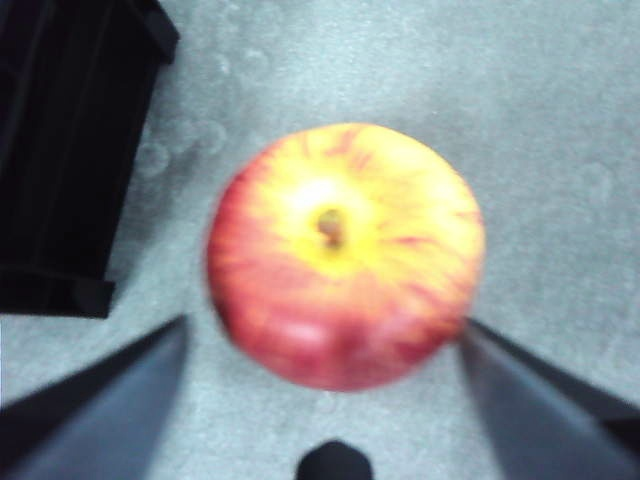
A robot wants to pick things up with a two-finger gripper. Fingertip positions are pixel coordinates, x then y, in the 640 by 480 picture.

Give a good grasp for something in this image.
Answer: [[199, 317], [485, 208]]

